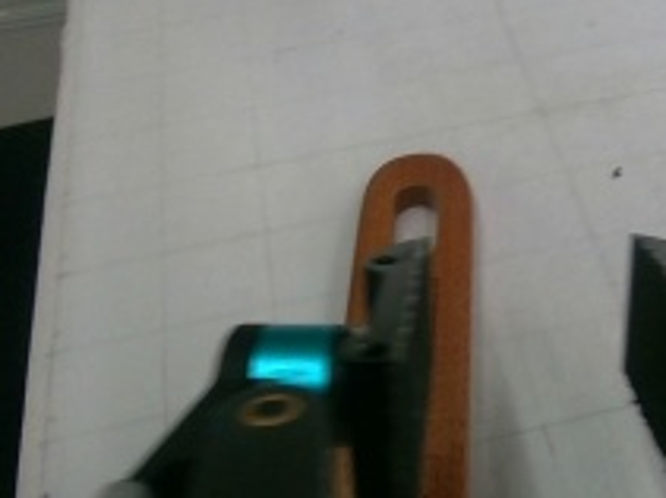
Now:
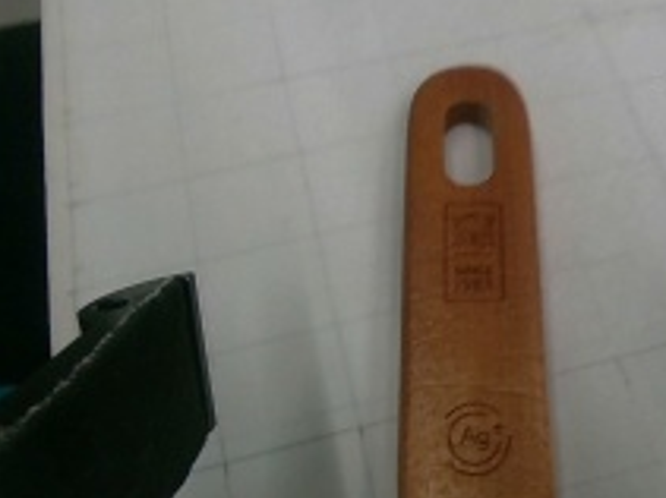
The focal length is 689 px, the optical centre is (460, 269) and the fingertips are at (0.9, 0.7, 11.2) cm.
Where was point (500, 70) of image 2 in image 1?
[449, 158]
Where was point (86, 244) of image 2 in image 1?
[69, 311]
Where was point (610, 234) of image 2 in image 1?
[546, 309]
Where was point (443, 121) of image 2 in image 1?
[393, 203]
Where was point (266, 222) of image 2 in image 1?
[229, 294]
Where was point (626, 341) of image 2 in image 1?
[554, 410]
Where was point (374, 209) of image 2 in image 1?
[327, 283]
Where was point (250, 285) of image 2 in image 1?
[208, 350]
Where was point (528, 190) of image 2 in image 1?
[465, 266]
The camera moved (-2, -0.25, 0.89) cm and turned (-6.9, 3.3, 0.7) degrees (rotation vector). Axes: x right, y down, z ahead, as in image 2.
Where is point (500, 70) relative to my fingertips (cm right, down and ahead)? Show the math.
In image 1: (449, 158)
Lens distortion: small
Corrected for the turn = (449, 158) rotated by (6.9, -3.3, -0.7) degrees = (406, 71)
Disparity in x = 406 − 500 = -94 px
Pixels from centre = 406 − 460 = -54 px
Depth = (focal length × move right − pixels from centre × move ahead) ÷ disparity = (689 × (-2) − (-54) × 0.89) ÷ (-94) = (-1378 − (-48.06)) ÷ (-94) = -1329.94 ÷ (-94) = 14.1 cm
Right of the camera = (x − centre x) × depth ÷ focal length = (500 − 460) × 14.1 ÷ 689 = 0.8 cm
Down from the camera = (y − centre y) × depth ÷ focal length = (70 − 269) × 14.1 ÷ 689 = -4.1 cm
Offset = (right, down, depth) − fingertips = (0.8, -4.1, 14.1) − (0.9, 0.7, 11.2) = (-0.1, -4.8, 2.9) cm
If I closed now, would that point be between the fingertips? no
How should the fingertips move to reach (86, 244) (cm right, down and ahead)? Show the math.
In image 1: (69, 311)
Lens distortion: small
Corrected for the turn = (69, 311) rotated by (6.9, -3.3, -0.7) degrees = (15, 233)
Disparity in x = 15 − 86 = -71 px
Pixels from centre = 15 − 460 = -445 px
Depth = (focal length × move right − pixels from centre × move ahead) ÷ disparity = (689 × (-2) − (-445) × 0.89) ÷ (-71) = (-1378 − (-396.05)) ÷ (-71) = -981.95 ÷ (-71) = 13.8 cm
Right of the camera = (x − centre x) × depth ÷ focal length = (86 − 460) × 13.8 ÷ 689 = -7.5 cm
Down from the camera = (y − centre y) × depth ÷ focal length = (244 − 269) × 13.8 ÷ 689 = -0.5 cm
Offset = (right, down, depth) − fingertips = (-7.5, -0.5, 13.8) − (0.9, 0.7, 11.2) = (-8.4, -1.2, 2.6) cm
If I closed now, would that point be between the fingertips? no
